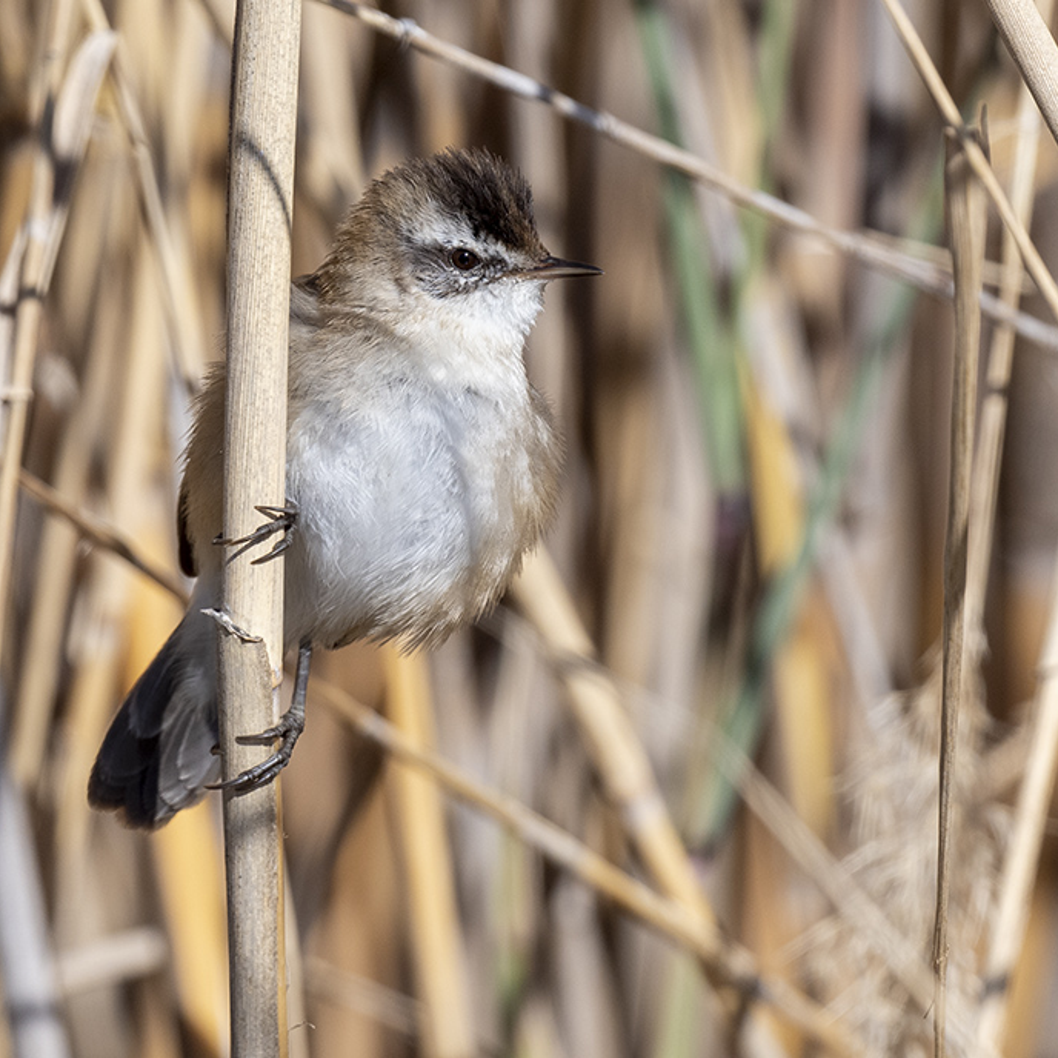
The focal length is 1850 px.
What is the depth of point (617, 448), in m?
0.344
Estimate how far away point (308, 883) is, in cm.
35.7
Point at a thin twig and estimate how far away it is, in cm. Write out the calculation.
Pixel: (608, 880)
Opposite edges: (312, 682), (860, 1049)
Span in pixels = sqrt((860 - 312)^2 + (1049 - 682)^2) = 660 px
Actual span: about 10.9 cm
Depth = focal length * actual span / span in pixels = 1850 * 10.9 / 660 = 30.6 cm
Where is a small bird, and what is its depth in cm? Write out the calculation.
Pixel: (368, 460)
Opposite edges: (160, 823), (528, 185)
Span in pixels = sqrt((528 - 160)^2 + (823 - 185)^2) = 737 px
Actual span: about 11.0 cm
Depth = focal length * actual span / span in pixels = 1850 * 11.0 / 737 = 27.6 cm
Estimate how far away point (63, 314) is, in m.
0.331
